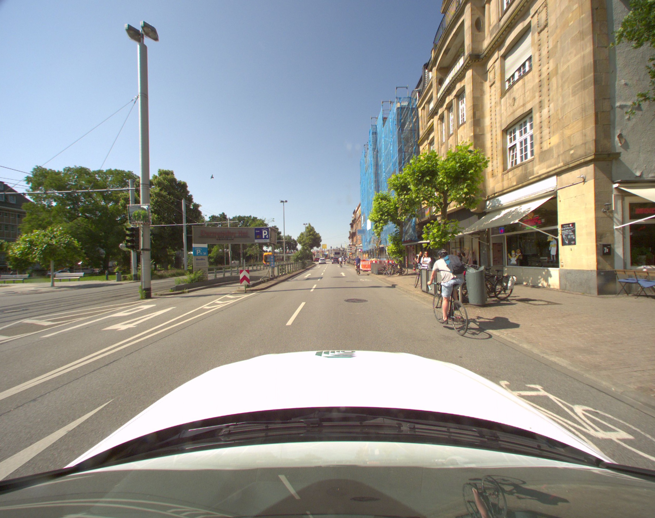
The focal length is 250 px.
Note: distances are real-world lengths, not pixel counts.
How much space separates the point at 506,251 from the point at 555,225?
109 inches

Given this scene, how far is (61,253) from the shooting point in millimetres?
20171

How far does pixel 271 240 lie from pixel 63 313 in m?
11.2

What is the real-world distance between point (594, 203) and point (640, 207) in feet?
5.24

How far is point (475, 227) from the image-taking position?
12045 mm

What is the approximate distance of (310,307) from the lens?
7642 mm

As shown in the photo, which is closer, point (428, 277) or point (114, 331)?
point (114, 331)

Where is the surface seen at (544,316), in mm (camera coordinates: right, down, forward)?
(4931, 1333, 5677)

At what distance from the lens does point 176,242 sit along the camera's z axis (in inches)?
1391

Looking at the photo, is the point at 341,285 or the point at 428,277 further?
the point at 341,285

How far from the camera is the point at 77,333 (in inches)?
237

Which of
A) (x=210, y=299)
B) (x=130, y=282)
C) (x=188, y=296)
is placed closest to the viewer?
(x=210, y=299)

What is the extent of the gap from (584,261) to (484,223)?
4.27 metres

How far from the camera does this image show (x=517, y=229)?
13126 millimetres

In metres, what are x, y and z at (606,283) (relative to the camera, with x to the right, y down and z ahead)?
(8.54, 0.79, 7.64)

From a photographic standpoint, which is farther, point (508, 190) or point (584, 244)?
point (508, 190)

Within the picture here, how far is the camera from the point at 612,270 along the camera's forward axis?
25.0ft

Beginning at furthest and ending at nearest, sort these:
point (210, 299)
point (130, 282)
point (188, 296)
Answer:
point (130, 282)
point (188, 296)
point (210, 299)

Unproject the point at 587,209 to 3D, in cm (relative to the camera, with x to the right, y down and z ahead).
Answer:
(818, -151, 784)

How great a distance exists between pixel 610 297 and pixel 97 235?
57673 millimetres

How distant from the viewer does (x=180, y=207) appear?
118 feet

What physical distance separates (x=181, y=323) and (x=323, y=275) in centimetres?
1601

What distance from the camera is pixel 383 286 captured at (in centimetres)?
1296
